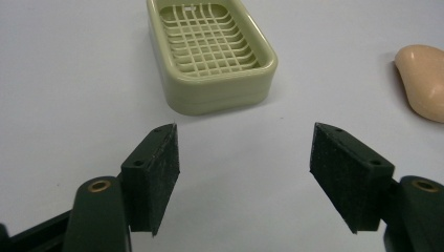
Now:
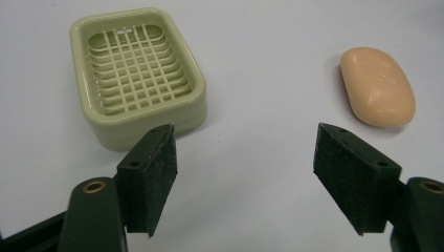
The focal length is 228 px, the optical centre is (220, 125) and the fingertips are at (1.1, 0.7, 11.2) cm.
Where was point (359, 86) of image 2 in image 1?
[420, 79]
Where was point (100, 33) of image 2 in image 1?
[170, 6]
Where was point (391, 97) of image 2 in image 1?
out of view
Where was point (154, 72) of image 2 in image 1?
[221, 47]
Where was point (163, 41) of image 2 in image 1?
[229, 20]
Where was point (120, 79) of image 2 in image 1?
[191, 49]
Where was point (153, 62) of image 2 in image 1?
[220, 38]
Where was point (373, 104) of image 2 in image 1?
[435, 97]
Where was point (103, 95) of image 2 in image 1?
[177, 60]
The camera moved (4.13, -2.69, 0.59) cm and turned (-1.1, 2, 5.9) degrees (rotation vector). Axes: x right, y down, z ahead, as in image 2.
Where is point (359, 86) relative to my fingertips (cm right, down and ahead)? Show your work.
Match in image 1: (420, 79)
Lens distortion: small
With the camera's turn undone = (420, 79) rotated by (1.1, -2, -5.9) degrees = (401, 56)
Shift in x = 401 - 359 = 42 px
Pixels from centre = 401 - 220 = 181 px
Depth = (focal length * move right - pixels from centre * move ahead) / shift = (228 * 4.13 - 181 * 0.59) / 42 = (941.64 - 106.79) / 42 = 834.85 / 42 = 19.9 cm
Right of the camera = (x - centre x) * depth / focal length = (359 - 220) * 19.9 / 228 = 12.1 cm
Down from the camera = (y - centre y) * depth / focal length = (86 - 125) * 19.9 / 228 = -3.4 cm
Offset = (right, down, depth) - fingertips = (12.1, -3.4, 19.9) - (1.1, 0.7, 11.2) = (11.0, -4.1, 8.7) cm
Would the fingertips close on that exact spot? no
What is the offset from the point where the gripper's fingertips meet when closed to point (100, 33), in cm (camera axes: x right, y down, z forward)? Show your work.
Match in image 1: (170, 6)
Lens distortion: small
With the camera's turn undone = (170, 6) rotated by (1.1, -2, -5.9) degrees = (149, 6)
Shift in x = 149 - 100 = 49 px
Pixels from centre = 149 - 220 = -71 px
Depth = (focal length * move right - pixels from centre * move ahead) / shift = (228 * 4.13 - (-71) * 0.59) / 49 = (941.64 - (-41.89)) / 49 = 983.53 / 49 = 20.1 cm
Right of the camera: about -10.8 cm
Down from the camera: about -8.2 cm
Offset = (right, down, depth) - fingertips = (-10.8, -8.2, 20.1) - (1.1, 0.7, 11.2) = (-11.9, -8.9, 8.9) cm
Would the fingertips close on that exact spot? no
